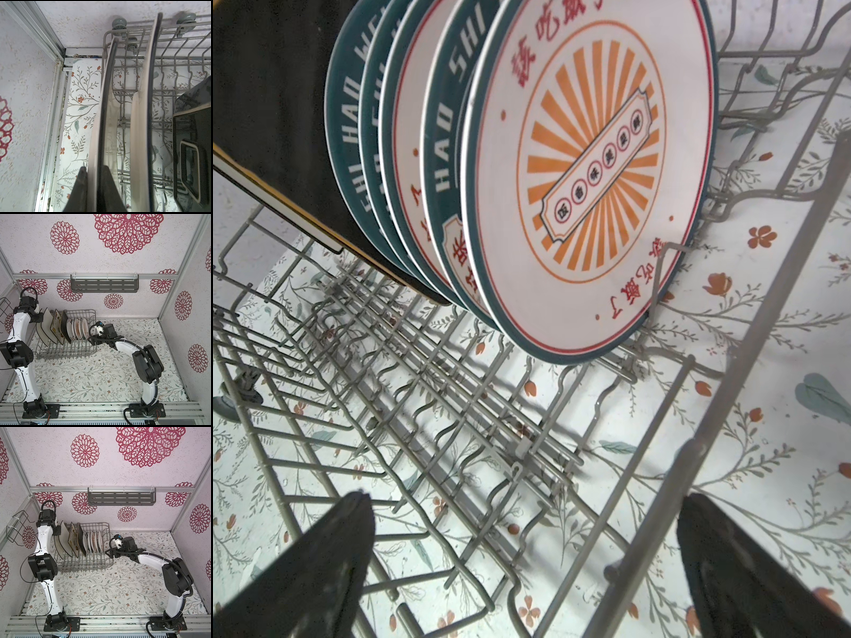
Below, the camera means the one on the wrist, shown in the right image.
**Question:** how far left right up down to get on the round plates at pixel (589, 182)
**Answer:** Move 3.3 centimeters to the right and 6.1 centimeters up to align with the round plates at pixel (589, 182).

**Question:** From the tips of the fingers, how far forward along the approach axis is the tines at pixel (446, 395)?
**Answer:** Roughly 16.2 centimeters ahead of the tips.

**Question:** How far is it, along the gripper's heading, from the fingertips to the round plates at pixel (589, 182)?
**Answer:** 12.3 centimeters forward.

**Question:** Left/right offset of the tines at pixel (446, 395) with respect to the end effector?
**Answer:** Should be 6.0 centimeters to the left.

